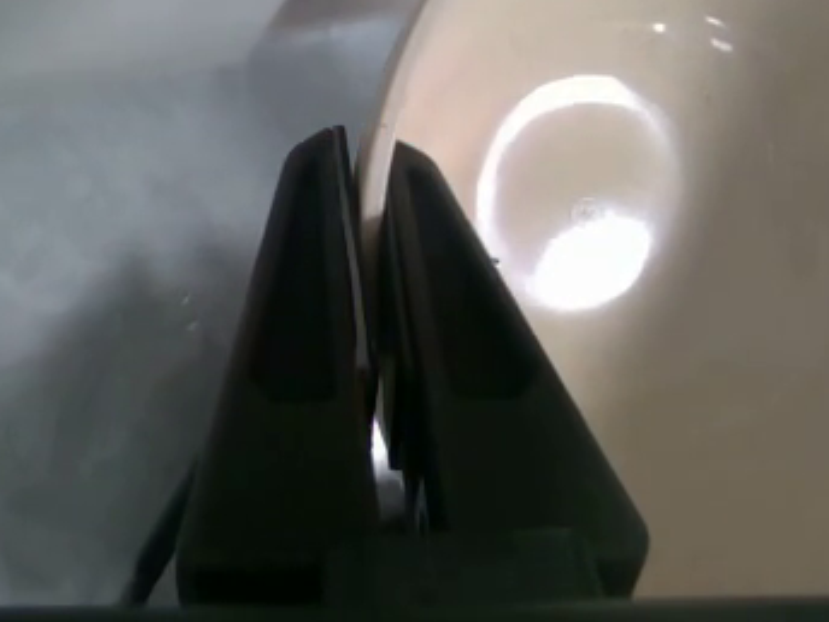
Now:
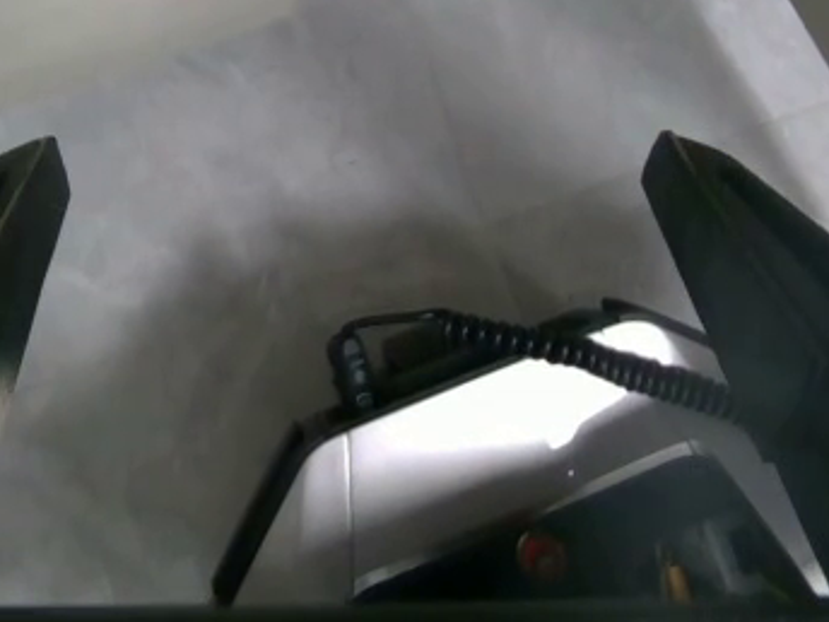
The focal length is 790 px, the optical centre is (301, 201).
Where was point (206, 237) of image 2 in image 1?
[136, 254]
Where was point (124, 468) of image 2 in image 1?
[30, 470]
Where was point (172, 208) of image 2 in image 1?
[106, 224]
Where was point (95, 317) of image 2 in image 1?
[20, 320]
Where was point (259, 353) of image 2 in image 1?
[172, 366]
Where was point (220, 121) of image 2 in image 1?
[160, 150]
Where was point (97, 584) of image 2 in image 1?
out of view
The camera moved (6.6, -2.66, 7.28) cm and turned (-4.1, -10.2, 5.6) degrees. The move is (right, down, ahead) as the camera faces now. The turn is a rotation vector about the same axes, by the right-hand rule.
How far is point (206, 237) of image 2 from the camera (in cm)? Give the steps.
Match in image 1: (136, 254)
Lens distortion: small
With the camera's turn undone = (136, 254) rotated by (4.1, 10.2, -5.6) degrees = (282, 206)
Parallax in x = 282 - 206 = 76 px
Pixels from centre = 282 - 301 = -19 px
Depth = (focal length * move right - pixels from centre * move ahead) / parallax = (790 * 6.6 - (-19) * 7.28) / 76 = (5214 - (-138.32)) / 76 = 5352.32 / 76 = 70.4 cm
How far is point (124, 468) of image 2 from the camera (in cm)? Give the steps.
Match in image 1: (30, 470)
Lens distortion: small
With the camera's turn undone = (30, 470) rotated by (4.1, 10.2, -5.6) degrees = (206, 416)
Parallax in x = 206 - 124 = 82 px
Pixels from centre = 206 - 301 = -95 px
Depth = (focal length * move right - pixels from centre * move ahead) / parallax = (790 * 6.6 - (-95) * 7.28) / 82 = (5214 - (-691.6)) / 82 = 5905.6 / 82 = 72.0 cm
